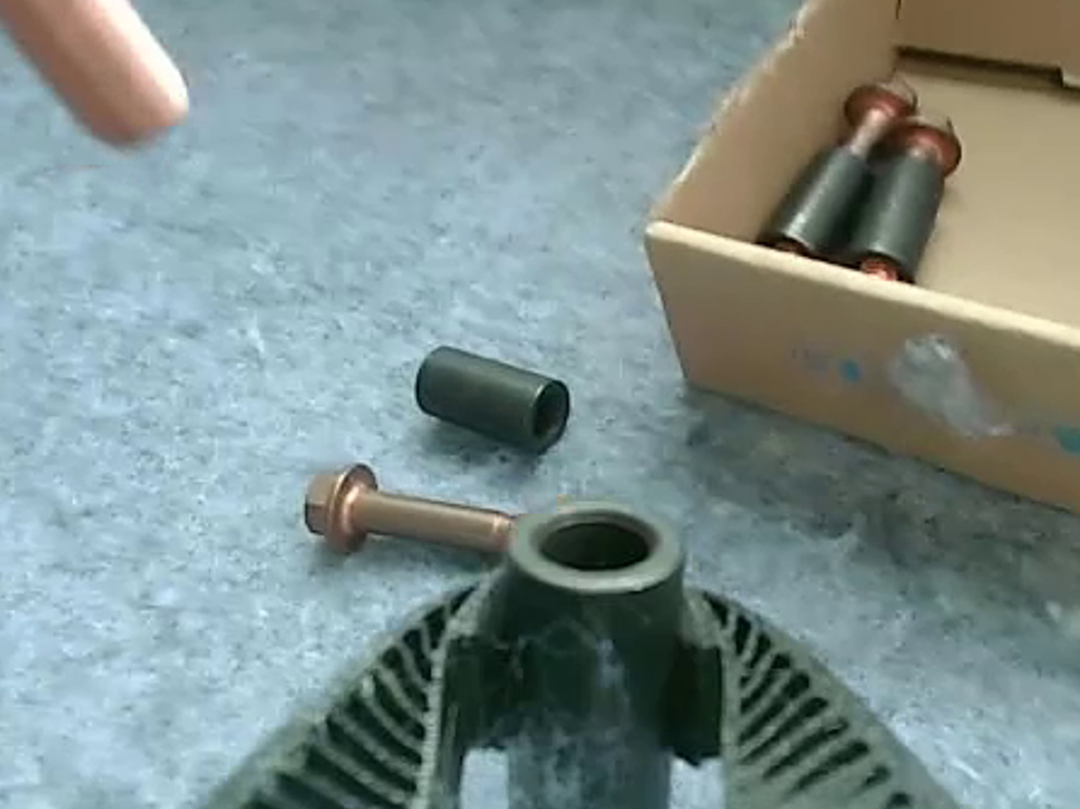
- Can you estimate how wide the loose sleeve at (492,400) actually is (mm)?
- 17 millimeters
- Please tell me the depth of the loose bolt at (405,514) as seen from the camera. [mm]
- 244 millimeters
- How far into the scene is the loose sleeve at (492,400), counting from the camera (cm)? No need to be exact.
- 25 centimeters
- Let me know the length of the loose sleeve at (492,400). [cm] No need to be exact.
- 4 centimeters
